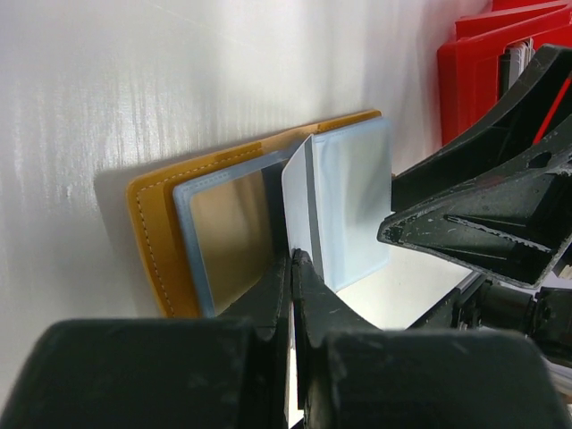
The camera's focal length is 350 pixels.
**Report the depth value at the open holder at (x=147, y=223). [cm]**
11.4 centimeters

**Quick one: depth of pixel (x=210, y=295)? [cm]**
13.0 centimeters

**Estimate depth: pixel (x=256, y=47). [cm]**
13.8 centimeters

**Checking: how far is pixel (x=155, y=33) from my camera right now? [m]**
0.109 meters

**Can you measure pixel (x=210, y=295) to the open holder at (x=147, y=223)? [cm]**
3.6 centimeters

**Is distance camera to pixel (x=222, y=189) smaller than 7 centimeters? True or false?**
False

